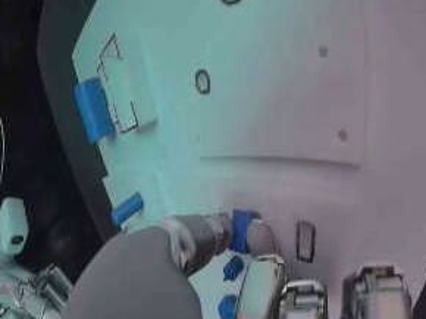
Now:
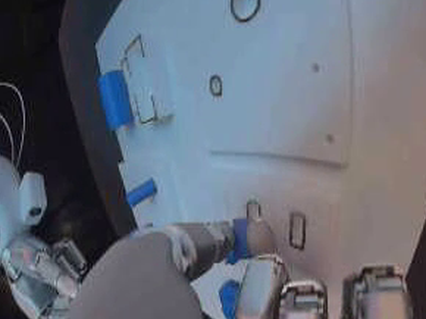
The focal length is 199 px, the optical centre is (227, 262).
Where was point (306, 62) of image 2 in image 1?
[309, 46]
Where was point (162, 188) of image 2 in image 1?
[149, 203]
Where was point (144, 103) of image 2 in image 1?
[124, 110]
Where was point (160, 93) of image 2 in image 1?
[141, 97]
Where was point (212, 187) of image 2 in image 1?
[204, 197]
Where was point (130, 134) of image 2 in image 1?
[112, 146]
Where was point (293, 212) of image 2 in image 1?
[299, 221]
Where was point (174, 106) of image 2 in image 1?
[156, 110]
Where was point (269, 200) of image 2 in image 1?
[271, 209]
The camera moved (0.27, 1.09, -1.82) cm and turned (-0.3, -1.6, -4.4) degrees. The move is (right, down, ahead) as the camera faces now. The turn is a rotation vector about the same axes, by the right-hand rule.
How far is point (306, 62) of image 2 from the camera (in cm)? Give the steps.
In image 1: (309, 46)
Lens distortion: too large to triangulate
Depth ~ 8.1 cm
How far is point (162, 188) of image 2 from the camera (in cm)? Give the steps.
In image 1: (149, 203)
Lens distortion: too large to triangulate
Depth ~ 23.6 cm
